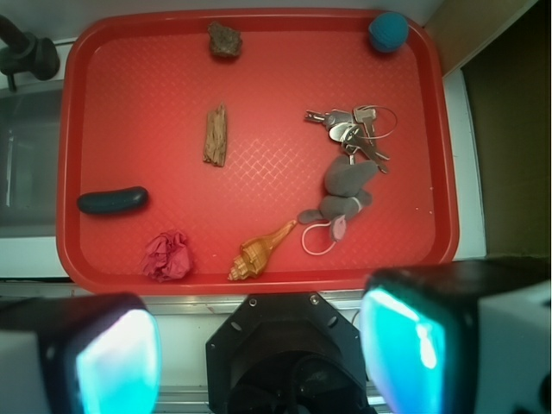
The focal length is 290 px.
real distance the rock at pixel 225,39 to the seashell at pixel 258,252: 227 mm
real distance the wood chip at pixel 216,135 to the red tray at pixel 78,130: 153 mm
real distance the spot at pixel 448,92 to the spot at pixel 524,73: 85 mm
real distance the spot at pixel 219,249 to the spot at pixel 387,76: 268 mm
real distance the spot at pixel 231,228 to the spot at pixel 374,187: 158 mm
the spot at pixel 524,73 or the red tray at pixel 78,130 farther away: the red tray at pixel 78,130
the rock at pixel 225,39 depth from viewpoint: 296 mm
the spot at pixel 448,92 depth value: 315 mm
